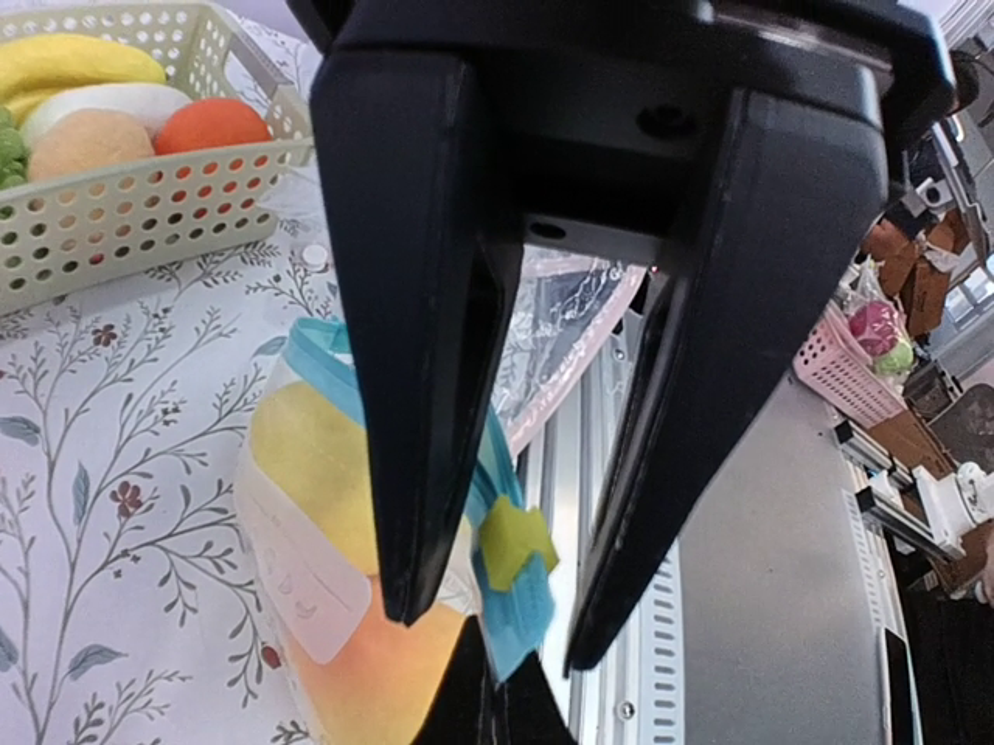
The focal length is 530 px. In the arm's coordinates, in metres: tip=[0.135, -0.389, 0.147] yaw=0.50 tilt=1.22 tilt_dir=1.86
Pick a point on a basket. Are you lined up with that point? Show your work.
Basket: at (87, 228)
Spot straight below the gripper: (493, 632)
Gap right in the image ~ -0.166 m
Gap up in the image ~ 0.152 m
Image right, in the arm's axes = (cos(yaw), sin(yaw)) = (cos(0.50), sin(0.50)) = (0.878, 0.479)
Image up, in the arm's axes = (-sin(yaw), cos(yaw)) = (-0.479, 0.878)
Move = gap right * image right + gap up * image up = -0.166 * (0.878, 0.479) + 0.152 * (-0.479, 0.878) = (-0.219, 0.054) m
Goal = tip + move = (0.135, -0.389) + (-0.219, 0.054) = (-0.084, -0.335) m
Length of the move = sqrt((-0.219)**2 + 0.054**2) = 0.226 m
Lined up (within 0.02 m)? 0.226 >= 0.02, so no
